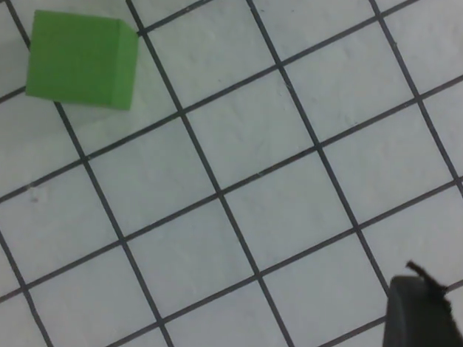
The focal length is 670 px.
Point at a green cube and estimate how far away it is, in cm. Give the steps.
Pixel: (83, 60)
Edges: (29, 53), (136, 66)
Size in the image = √((136 - 29)² + (66 - 53)²) = 108 px
Real size ≈ 4.4 cm
Distance from the camera = focal length · real size / size in the image = 670 · 4.4 / 108 = 27.3 cm
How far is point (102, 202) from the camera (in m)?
0.294
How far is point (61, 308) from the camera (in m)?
0.292
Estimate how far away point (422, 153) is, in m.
0.291
